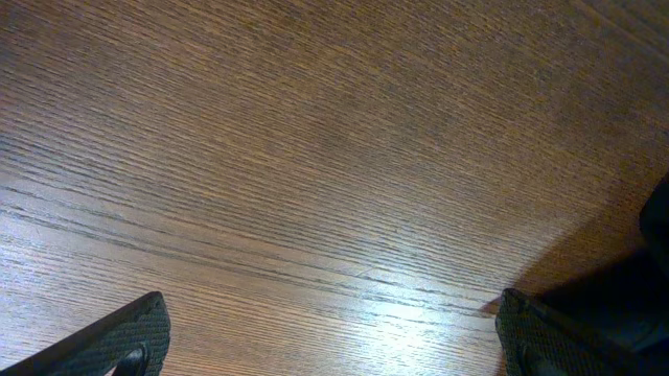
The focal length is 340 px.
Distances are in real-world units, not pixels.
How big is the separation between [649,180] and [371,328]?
17.0cm

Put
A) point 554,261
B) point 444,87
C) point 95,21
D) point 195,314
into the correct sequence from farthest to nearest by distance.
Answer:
point 554,261 → point 195,314 → point 444,87 → point 95,21

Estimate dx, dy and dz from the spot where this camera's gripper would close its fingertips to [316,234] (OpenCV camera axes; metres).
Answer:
(-0.008, -0.012, 0.066)

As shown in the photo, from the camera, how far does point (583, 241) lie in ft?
0.62

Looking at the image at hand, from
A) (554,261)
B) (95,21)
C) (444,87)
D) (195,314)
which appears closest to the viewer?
(95,21)

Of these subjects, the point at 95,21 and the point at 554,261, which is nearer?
the point at 95,21

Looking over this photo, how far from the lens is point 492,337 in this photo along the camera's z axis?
0.672 ft

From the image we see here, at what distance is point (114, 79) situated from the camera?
0.12m

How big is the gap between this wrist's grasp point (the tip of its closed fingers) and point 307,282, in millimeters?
77

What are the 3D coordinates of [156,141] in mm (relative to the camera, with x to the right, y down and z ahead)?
(-72, -19, 136)

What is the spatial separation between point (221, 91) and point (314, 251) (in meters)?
0.08

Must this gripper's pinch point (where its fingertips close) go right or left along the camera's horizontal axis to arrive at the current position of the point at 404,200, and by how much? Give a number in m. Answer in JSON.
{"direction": "right", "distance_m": 0.033}

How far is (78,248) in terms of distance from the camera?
14.6 cm

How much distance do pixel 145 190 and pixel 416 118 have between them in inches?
4.71

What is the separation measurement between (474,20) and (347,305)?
0.15 m

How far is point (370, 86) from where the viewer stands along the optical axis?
5.53 inches

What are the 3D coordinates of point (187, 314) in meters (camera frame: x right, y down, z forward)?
(-0.073, 0.062, 0.167)

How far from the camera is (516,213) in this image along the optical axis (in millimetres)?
175

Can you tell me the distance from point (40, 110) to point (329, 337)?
6.53 inches

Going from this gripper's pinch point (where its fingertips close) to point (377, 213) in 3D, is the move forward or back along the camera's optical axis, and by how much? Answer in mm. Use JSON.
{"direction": "forward", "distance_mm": 67}

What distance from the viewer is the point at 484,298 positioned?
192 millimetres

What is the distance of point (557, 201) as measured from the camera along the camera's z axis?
0.576 ft

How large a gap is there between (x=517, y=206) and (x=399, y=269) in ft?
0.23

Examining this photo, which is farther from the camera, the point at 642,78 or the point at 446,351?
the point at 446,351

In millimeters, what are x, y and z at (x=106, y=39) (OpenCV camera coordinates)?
(-82, -54, 121)

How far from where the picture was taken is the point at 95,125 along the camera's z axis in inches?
5.12
